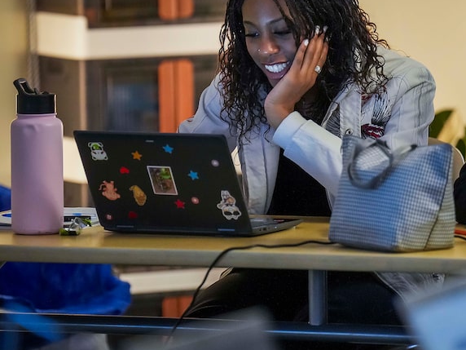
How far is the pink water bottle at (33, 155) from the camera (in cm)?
375.8
